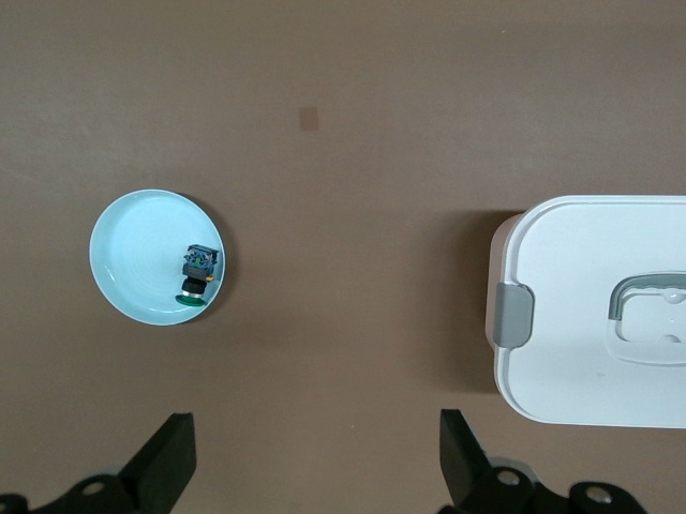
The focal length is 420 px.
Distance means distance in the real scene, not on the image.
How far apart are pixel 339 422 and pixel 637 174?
1.716 feet

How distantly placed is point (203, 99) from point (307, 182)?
173 mm

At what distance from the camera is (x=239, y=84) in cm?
53.3

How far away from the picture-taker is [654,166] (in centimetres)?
52.8

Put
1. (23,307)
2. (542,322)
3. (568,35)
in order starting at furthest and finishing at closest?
1. (23,307)
2. (568,35)
3. (542,322)

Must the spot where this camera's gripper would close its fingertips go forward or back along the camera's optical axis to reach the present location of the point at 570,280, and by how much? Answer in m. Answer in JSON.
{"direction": "forward", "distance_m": 0.236}

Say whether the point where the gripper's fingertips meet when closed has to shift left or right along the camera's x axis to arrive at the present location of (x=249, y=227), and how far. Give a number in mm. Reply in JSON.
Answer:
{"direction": "left", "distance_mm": 121}

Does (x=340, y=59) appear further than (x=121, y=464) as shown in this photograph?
No

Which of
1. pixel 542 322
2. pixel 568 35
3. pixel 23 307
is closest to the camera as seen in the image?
pixel 542 322

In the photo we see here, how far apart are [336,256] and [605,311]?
1.039 ft

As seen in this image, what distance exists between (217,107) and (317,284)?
268 millimetres

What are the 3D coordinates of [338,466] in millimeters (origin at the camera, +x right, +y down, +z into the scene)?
(-12, 304, 613)

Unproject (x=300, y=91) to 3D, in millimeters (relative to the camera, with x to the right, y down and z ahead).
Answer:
(-59, -219, 531)

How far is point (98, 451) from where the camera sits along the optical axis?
62.6 centimetres

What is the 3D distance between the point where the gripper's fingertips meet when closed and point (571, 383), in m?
0.352

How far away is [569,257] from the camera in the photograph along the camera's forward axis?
39.7cm

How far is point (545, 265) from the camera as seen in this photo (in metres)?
0.399

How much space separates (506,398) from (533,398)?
0.085 ft

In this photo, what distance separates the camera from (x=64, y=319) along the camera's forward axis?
59.5cm

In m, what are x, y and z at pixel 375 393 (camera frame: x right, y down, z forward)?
(0.042, 0.188, 0.592)

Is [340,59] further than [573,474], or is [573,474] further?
[573,474]

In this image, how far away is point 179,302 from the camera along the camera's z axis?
549mm

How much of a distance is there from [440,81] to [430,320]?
31.3 cm

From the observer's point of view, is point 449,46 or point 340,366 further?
point 340,366

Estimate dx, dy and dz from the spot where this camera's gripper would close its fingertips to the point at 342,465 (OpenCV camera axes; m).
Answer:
(0.004, 0.240, 0.448)

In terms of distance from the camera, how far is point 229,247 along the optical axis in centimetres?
56.8

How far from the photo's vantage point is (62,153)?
557mm
